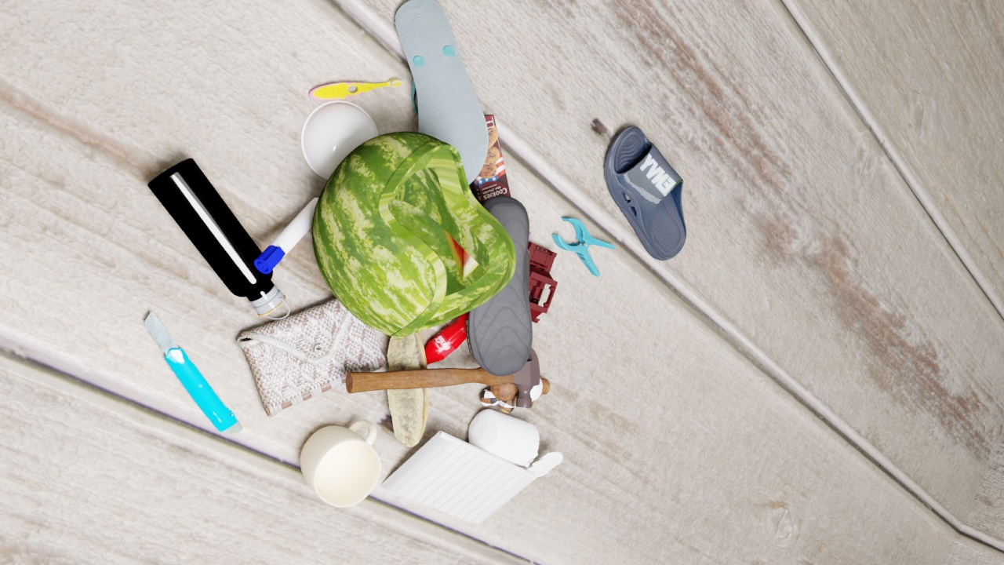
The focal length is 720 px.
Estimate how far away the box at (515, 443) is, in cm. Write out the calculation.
Edges: (472, 418), (560, 463)
Actual size across the view ≈ 16.4 cm
Size in the image = √((560 - 472)² + (463 - 418)²) = 99 px
Distance from the camera = focal length × actual size / size in the image = 720 × 16.4 / 99 = 119.3 cm
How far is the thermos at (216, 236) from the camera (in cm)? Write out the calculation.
Edges: (167, 168), (274, 310)
Actual size across the view ≈ 22.4 cm
Size in the image = √((274 - 167)² + (310 - 168)²) = 178 px
Distance from the camera = focal length × actual size / size in the image = 720 × 22.4 / 178 = 90.6 cm
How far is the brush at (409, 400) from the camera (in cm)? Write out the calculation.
Edges: (407, 336), (406, 447)
Actual size across the view ≈ 16.5 cm
Size in the image = √((407 - 406)² + (447 - 336)²) = 111 px
Distance from the camera = focal length × actual size / size in the image = 720 × 16.5 / 111 = 107.0 cm
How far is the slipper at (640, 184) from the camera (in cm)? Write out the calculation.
Edges: (614, 135), (684, 244)
Actual size across the view ≈ 22.6 cm
Size in the image = √((684 - 614)² + (244 - 135)²) = 130 px
Distance from the camera = focal length × actual size / size in the image = 720 × 22.6 / 130 = 125.2 cm
